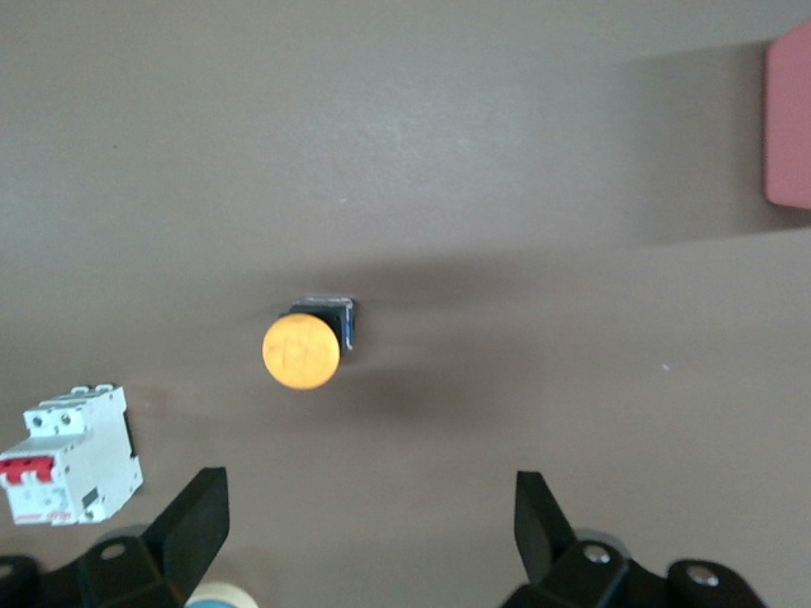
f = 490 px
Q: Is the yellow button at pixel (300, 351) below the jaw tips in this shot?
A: No.
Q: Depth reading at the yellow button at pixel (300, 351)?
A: The z-distance from the camera to the yellow button at pixel (300, 351) is 24.7 cm.
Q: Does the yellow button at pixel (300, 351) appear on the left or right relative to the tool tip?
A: To grasp the yellow button at pixel (300, 351), the jaws have to slide left.
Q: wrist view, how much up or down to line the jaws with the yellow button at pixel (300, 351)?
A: The end-effector-frame vertical offset from the gripper line to the yellow button at pixel (300, 351) comes out to 2.7 cm up.
